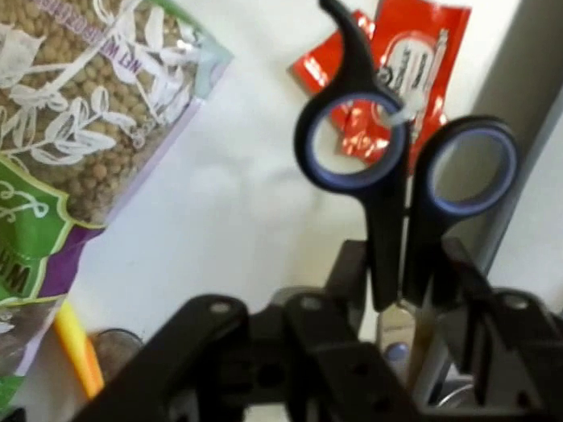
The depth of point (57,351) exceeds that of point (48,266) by 2.0 inches.
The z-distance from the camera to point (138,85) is 9.4 inches.
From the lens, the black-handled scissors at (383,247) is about 6.4 inches away.
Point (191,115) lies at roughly 10.4 inches from the camera.
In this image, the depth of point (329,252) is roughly 11.6 inches.
